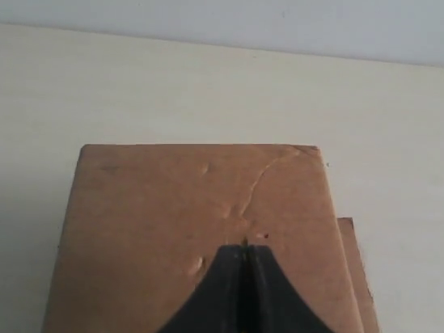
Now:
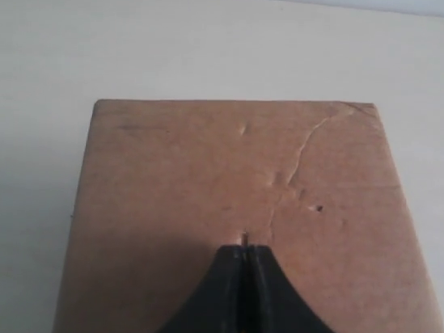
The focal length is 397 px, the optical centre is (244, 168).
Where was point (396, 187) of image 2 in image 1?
[331, 217]
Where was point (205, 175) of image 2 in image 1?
[172, 209]
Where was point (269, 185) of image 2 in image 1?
[226, 216]
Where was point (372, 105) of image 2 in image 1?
[315, 147]
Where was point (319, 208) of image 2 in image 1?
[266, 236]
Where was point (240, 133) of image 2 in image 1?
[203, 172]
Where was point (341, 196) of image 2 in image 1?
[285, 225]
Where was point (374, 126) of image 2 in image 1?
[315, 165]
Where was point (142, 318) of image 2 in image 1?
[116, 329]
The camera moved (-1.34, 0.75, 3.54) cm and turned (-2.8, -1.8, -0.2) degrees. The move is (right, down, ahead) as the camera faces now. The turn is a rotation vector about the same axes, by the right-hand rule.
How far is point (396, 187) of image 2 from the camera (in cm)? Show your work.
In image 1: (331, 217)
Lens distortion: small
Without the rotation = (331, 217) rotated by (2.8, 1.8, 0.2) degrees = (344, 198)
Parallax in x = 344 - 396 = -52 px
Pixels from centre = 344 - 244 = 100 px
Depth = (focal length * move right - pixels from centre * move ahead) / parallax = (397 * (-1.34) - 100 * 3.54) / (-52) = (-531.98 - 354) / (-52) = -885.98 / (-52) = 17.0 cm
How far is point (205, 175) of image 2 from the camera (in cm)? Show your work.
In image 1: (172, 209)
Lens distortion: small
Without the rotation = (172, 209) rotated by (2.8, 1.8, 0.2) degrees = (185, 189)
Parallax in x = 185 - 205 = -20 px
Pixels from centre = 185 - 244 = -59 px
Depth = (focal length * move right - pixels from centre * move ahead) / parallax = (397 * (-1.34) - (-59) * 3.54) / (-20) = (-531.98 - (-208.86)) / (-20) = -323.12 / (-20) = 16.2 cm
